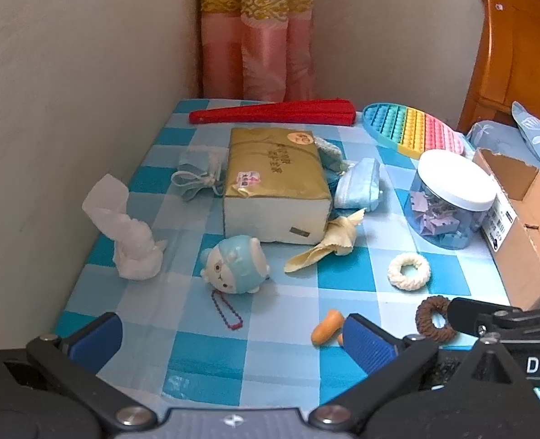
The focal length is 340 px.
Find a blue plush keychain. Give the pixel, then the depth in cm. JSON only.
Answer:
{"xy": [234, 266], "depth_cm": 25.4}

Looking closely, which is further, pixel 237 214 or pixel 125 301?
pixel 237 214

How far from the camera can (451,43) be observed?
1037mm

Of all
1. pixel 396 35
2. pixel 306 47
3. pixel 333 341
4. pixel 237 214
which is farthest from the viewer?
pixel 396 35

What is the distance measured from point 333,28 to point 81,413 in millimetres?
1281

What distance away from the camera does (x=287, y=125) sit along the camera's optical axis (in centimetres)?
53.4

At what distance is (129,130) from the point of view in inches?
14.88

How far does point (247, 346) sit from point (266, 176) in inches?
5.91

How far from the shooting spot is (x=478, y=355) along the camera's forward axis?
7.5cm

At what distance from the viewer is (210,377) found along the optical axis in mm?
223

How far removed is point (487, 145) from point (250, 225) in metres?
1.044

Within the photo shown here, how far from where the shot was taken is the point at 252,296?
0.923 ft

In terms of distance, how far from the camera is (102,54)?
279 millimetres

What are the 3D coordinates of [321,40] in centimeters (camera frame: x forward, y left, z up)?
(110.3, -19.9, 64.8)

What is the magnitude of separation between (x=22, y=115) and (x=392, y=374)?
251mm

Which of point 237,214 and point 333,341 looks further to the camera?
point 237,214

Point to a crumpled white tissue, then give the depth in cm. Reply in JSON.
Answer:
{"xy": [127, 231], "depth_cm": 25.9}

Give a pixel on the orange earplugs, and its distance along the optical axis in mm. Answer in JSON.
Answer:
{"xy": [326, 327], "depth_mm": 249}

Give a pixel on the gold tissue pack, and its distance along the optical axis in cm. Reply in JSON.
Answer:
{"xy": [273, 185], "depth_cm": 29.8}

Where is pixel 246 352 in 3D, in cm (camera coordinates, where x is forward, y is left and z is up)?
(24.1, 1.7, -10.0)

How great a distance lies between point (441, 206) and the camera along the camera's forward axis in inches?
12.75
